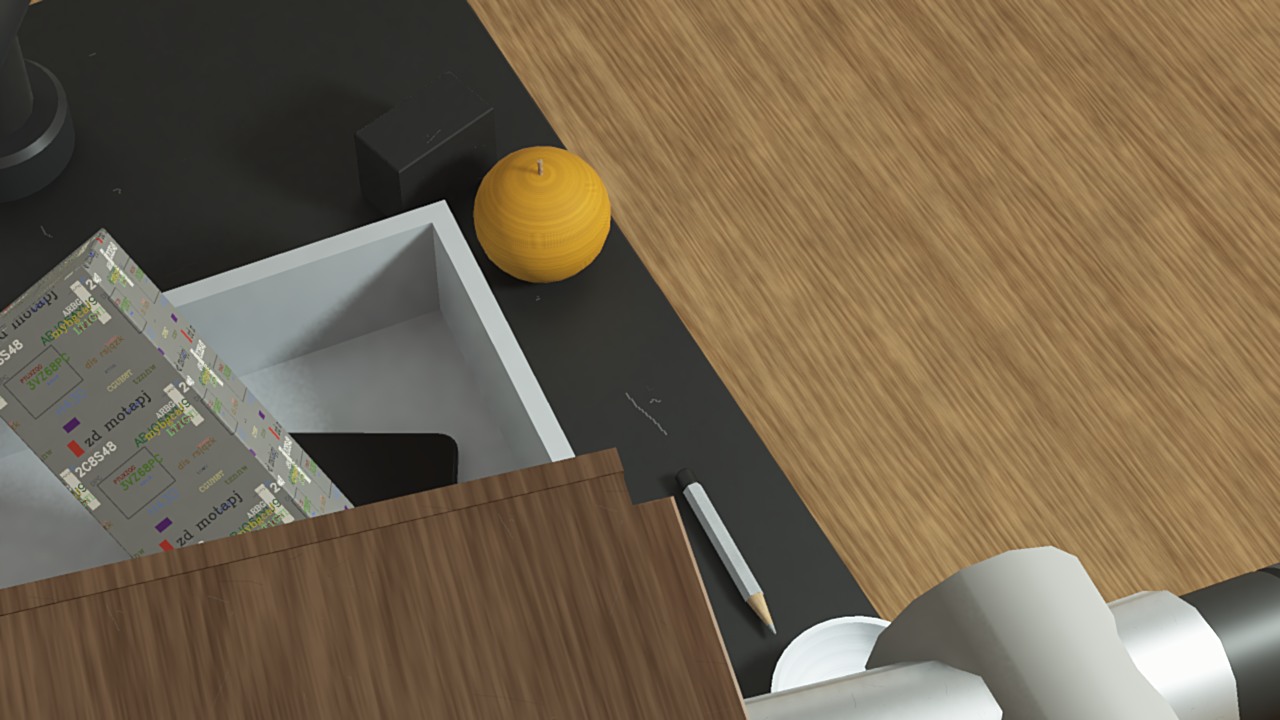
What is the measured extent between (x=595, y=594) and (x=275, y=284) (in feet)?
2.51

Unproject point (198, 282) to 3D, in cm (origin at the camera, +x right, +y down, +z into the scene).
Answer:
(-21.8, -3.8, 138.4)

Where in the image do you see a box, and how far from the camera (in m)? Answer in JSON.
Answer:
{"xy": [145, 412], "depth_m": 1.248}

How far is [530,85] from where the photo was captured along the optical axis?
9.184 ft

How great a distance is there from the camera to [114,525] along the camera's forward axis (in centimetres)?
126.1

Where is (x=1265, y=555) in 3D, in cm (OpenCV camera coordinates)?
(55.1, 17.2, 247.4)

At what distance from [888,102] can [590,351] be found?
1.38 metres

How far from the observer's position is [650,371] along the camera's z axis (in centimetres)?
144.5

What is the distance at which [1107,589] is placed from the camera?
2453 mm

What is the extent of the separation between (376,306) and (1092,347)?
1.29m

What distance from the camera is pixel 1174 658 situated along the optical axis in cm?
108.7

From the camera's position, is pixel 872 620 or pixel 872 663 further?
pixel 872 620

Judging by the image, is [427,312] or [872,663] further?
[427,312]

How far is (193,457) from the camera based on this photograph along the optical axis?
49.42 inches

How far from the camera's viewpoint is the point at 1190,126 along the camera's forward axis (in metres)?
2.77

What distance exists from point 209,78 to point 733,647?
463mm

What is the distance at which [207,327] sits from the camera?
1.40m

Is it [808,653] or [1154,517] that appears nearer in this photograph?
[808,653]
